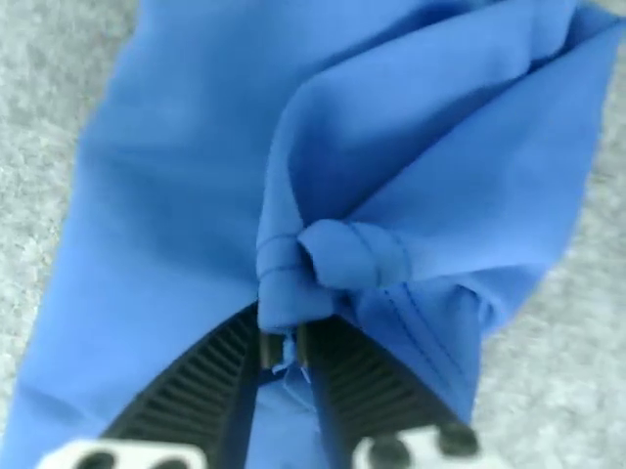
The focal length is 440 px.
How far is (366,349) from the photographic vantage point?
106mm

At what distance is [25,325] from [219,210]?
0.091 metres

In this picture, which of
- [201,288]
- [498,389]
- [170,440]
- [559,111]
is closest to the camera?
[170,440]

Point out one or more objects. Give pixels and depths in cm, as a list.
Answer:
- blue shirt (334, 255): 11.1 cm

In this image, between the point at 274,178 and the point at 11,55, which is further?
the point at 11,55

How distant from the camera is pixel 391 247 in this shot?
0.364 feet

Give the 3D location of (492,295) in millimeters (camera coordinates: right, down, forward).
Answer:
(48, 16, 117)

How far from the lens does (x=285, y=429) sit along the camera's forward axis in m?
0.139

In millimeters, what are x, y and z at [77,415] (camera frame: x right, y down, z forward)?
(-74, 57, 141)

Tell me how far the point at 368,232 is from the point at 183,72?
0.212 ft

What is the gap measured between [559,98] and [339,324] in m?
0.076

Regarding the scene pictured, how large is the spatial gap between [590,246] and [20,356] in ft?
0.641

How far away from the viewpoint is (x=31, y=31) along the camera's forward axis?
0.129m

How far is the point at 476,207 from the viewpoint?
0.353ft

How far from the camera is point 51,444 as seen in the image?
144 millimetres

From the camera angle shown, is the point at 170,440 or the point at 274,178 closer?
the point at 170,440

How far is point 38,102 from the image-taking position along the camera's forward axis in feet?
0.442

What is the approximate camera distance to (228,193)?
123 millimetres
